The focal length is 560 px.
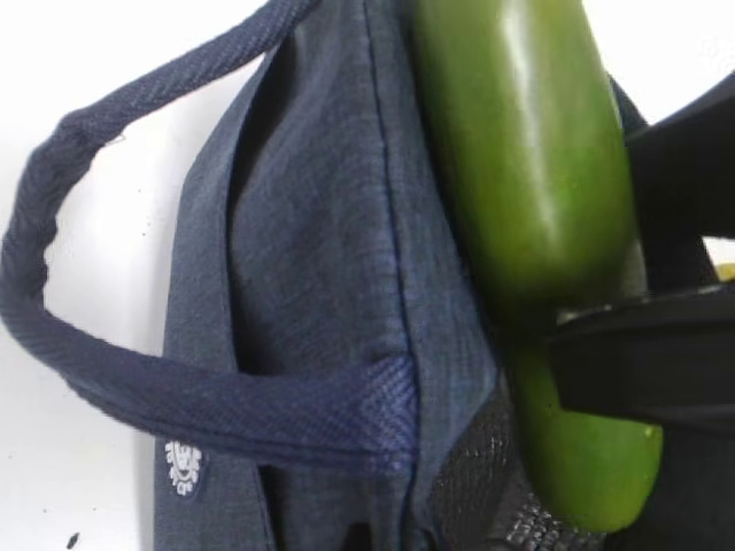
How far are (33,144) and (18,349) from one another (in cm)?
12.1

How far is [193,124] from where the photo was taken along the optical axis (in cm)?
37.0

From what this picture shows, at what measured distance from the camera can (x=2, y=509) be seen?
10.48 inches

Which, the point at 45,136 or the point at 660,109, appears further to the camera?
the point at 660,109

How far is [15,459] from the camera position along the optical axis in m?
0.275

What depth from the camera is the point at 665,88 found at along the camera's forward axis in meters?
0.553

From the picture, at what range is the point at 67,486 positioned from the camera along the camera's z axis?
0.913 feet

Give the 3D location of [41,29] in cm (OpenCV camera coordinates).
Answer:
(-20.6, -14.4, 36.0)

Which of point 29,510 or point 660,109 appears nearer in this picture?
point 29,510

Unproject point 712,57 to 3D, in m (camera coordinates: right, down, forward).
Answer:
(0.363, -0.210, 0.599)

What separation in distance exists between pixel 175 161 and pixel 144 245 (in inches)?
2.33

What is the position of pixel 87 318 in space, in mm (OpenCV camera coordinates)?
(-151, 33, 308)

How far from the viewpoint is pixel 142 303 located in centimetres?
32.0

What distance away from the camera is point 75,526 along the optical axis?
273 mm

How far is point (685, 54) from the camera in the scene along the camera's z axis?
58.4cm

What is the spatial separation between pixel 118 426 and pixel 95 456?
0.055 feet

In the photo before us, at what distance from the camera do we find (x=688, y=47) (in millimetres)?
590

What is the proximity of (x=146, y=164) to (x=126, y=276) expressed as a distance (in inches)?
2.87

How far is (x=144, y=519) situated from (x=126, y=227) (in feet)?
0.519

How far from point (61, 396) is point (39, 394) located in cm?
1.0
